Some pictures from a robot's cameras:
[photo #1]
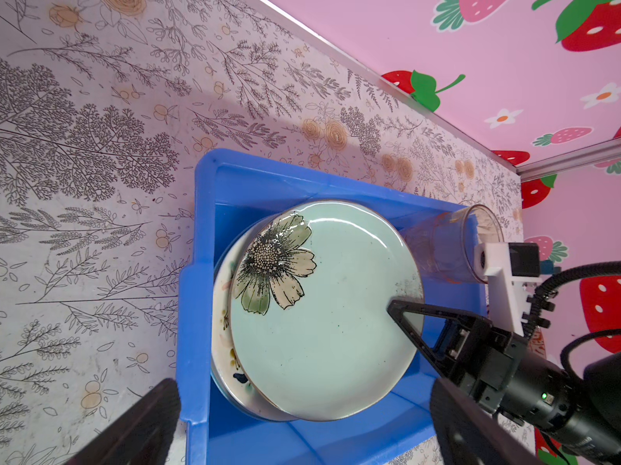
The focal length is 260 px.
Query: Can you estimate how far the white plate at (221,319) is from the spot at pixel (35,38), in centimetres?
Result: 26.5 centimetres
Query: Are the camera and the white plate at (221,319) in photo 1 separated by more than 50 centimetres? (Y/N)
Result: N
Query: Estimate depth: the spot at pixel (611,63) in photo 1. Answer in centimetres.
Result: Estimated at 42.9 centimetres.
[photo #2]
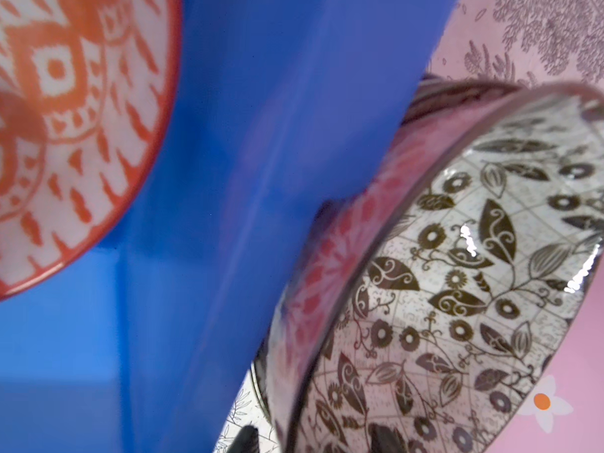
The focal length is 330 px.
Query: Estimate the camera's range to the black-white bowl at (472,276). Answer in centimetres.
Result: Approximately 13.0 centimetres.
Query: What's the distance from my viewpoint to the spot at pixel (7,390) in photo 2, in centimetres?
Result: Maybe 7.3 centimetres.
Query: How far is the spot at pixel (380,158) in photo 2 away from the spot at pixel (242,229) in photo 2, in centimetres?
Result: roughly 2.5 centimetres
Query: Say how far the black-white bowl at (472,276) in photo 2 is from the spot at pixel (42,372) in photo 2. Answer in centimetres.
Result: Roughly 14.0 centimetres in a straight line.
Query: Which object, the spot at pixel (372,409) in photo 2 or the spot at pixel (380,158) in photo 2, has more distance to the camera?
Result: The spot at pixel (372,409) in photo 2, by depth.
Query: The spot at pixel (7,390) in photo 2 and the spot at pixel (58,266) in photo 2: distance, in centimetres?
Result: 2.9 centimetres or so.
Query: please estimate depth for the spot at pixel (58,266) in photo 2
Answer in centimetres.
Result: It's roughly 7.1 centimetres from the lens.
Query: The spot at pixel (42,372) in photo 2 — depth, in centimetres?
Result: 8.0 centimetres or so.
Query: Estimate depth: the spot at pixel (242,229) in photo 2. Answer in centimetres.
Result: Around 5.1 centimetres.
